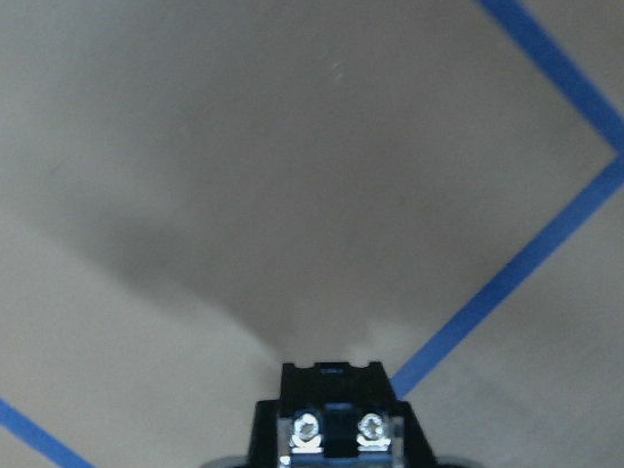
Input: How far would I have to move to get from the spot at pixel x=134, y=30 to the spot at pixel x=250, y=325 in a straight line? Measure in centimetres.
Output: Around 11.0 centimetres, point to point.
Input: How far back from the lens is the spot at pixel x=48, y=462? Measure in centimetres.
Output: 21.0 centimetres from the camera.
Input: Between the spot at pixel x=362, y=408 and the spot at pixel x=134, y=30, what's closest to the camera?
Output: The spot at pixel x=362, y=408, I think.
Input: Checking: how far is the spot at pixel x=515, y=140 from my camera right now? Measure in centimetres.
Output: I'd estimate 18.4 centimetres.
